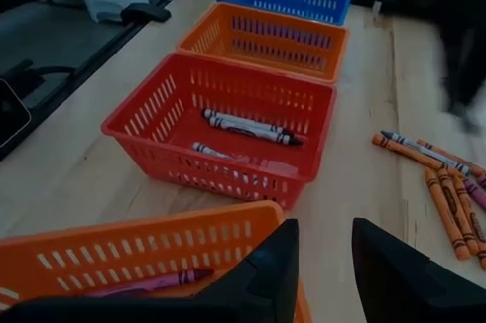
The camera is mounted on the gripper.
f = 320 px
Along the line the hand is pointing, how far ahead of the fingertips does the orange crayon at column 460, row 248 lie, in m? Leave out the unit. 0.117
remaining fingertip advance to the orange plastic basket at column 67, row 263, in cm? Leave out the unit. 5.4
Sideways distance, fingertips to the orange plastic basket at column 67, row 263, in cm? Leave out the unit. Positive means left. 13.6
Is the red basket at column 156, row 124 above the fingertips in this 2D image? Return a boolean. true
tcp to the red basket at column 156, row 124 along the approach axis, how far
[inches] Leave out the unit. 6.9
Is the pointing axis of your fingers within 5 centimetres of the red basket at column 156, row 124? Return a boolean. false
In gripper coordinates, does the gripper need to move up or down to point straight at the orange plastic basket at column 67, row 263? down
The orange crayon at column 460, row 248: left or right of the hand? right
